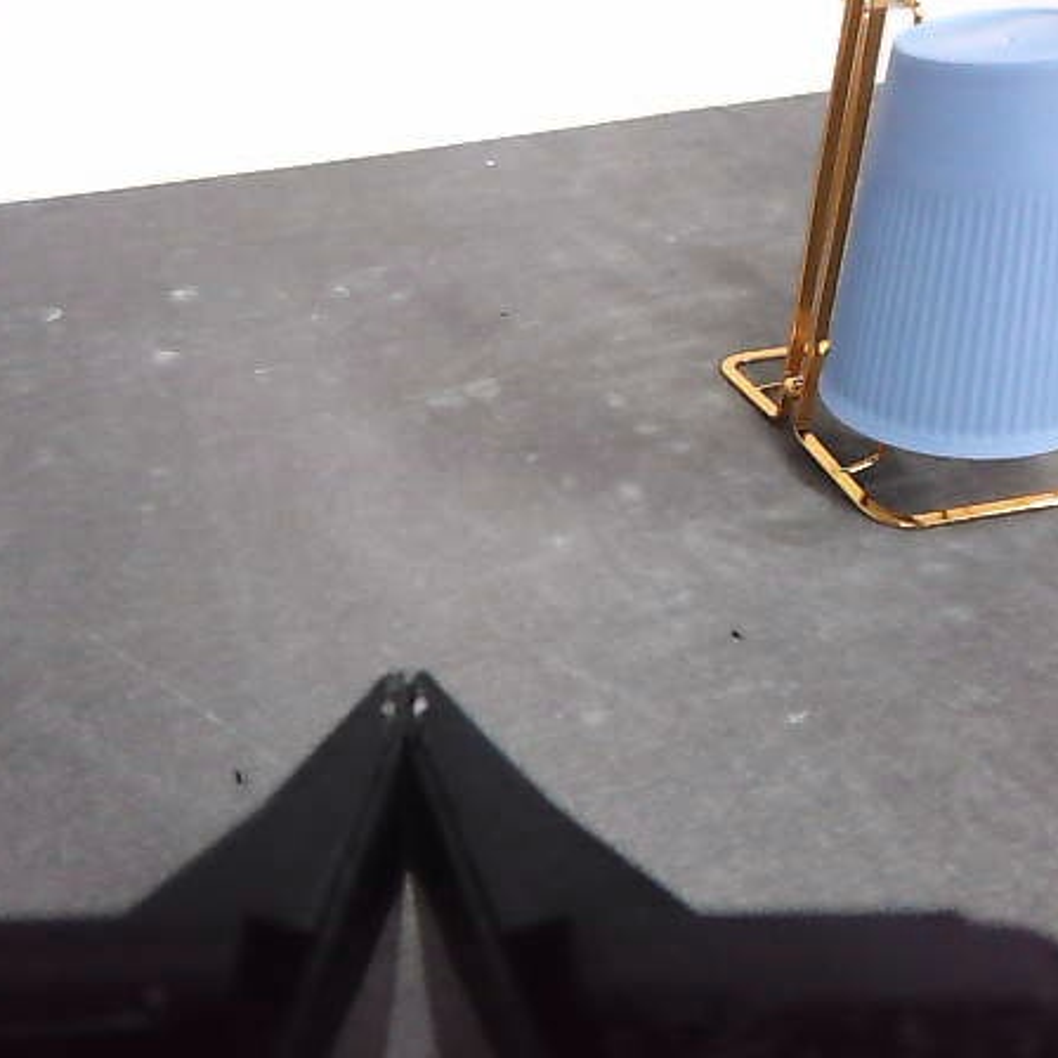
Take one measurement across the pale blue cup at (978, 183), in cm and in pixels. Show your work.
Real span: about 12.2 cm
Endpoints: (964, 457), (988, 14)
Span in the image = sqrt((988 - 964)^2 + (457 - 14)^2) = 444 px
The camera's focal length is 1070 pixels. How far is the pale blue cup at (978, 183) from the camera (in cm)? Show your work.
Distance from the camera = focal length * real span / span in the image = 1070 * 12.2 / 444 = 29.4 cm
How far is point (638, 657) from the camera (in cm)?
31.0
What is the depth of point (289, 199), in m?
0.667
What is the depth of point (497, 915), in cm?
7.8
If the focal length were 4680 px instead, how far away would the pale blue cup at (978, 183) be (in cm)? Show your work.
Distance from the camera = focal length * real span / span in the image = 4680 * 12.2 / 444 = 128.6 cm
